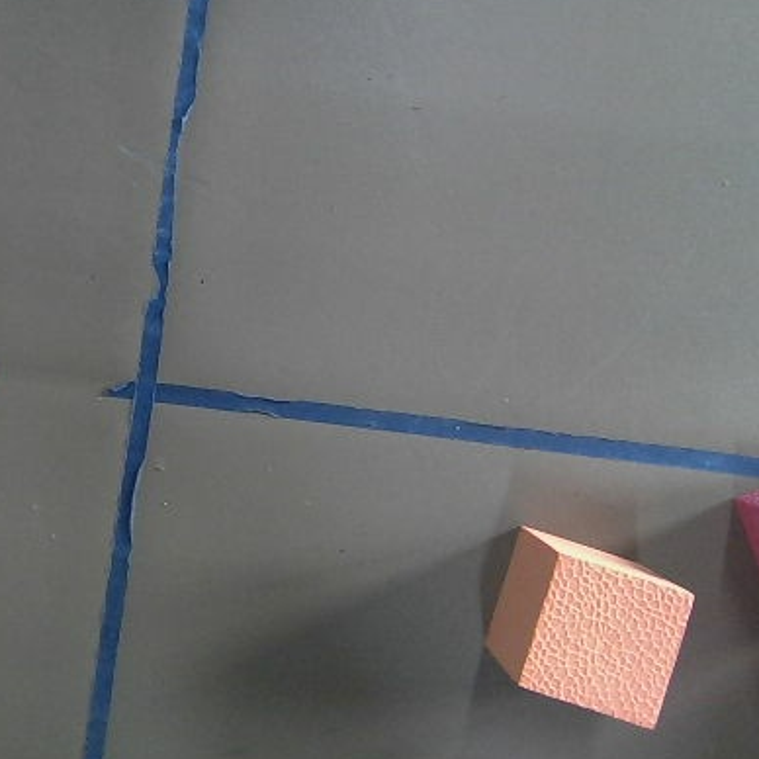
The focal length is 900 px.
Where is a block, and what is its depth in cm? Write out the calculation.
Pixel: (585, 630)
Endpoints: (499, 599), (676, 656)
Size in the image = √((676 − 499)² + (656 − 599)²) = 186 px
Real size ≈ 7.9 cm
Distance from the camera = focal length × real size / size in the image = 900 × 7.9 / 186 = 38.2 cm
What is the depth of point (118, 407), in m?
0.446
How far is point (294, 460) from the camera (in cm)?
44.4
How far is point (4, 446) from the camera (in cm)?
44.7
